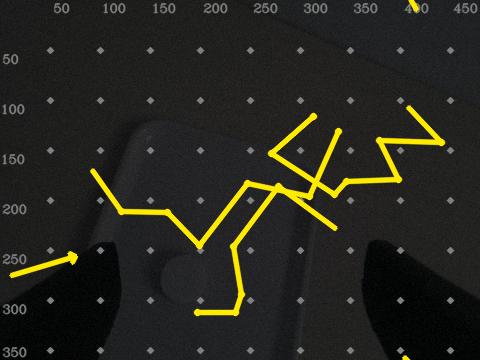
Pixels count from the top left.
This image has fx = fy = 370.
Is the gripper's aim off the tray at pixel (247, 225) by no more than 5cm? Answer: no
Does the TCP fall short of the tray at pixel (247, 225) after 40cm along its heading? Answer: no
